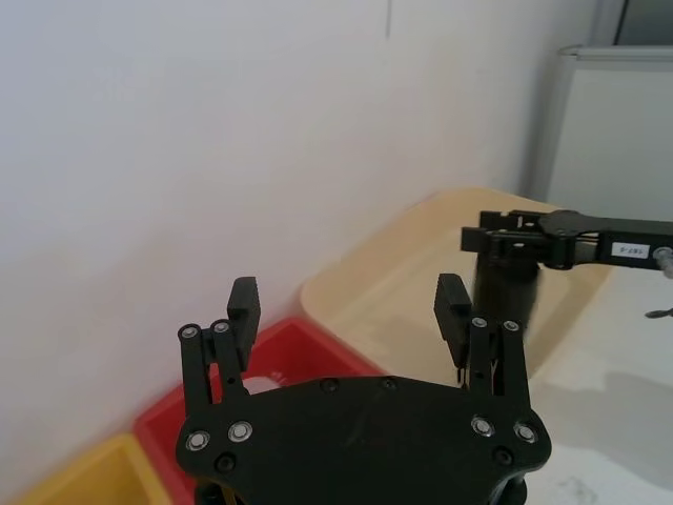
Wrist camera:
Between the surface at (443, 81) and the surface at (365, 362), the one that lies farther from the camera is the surface at (443, 81).
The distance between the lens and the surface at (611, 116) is 64.7 centimetres.
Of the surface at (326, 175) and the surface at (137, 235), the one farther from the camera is the surface at (326, 175).
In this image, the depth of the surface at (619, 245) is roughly 27.6 centimetres.
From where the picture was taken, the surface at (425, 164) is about 56.7 centimetres away.
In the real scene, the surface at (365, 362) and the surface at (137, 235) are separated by 22.2 centimetres, point to point.
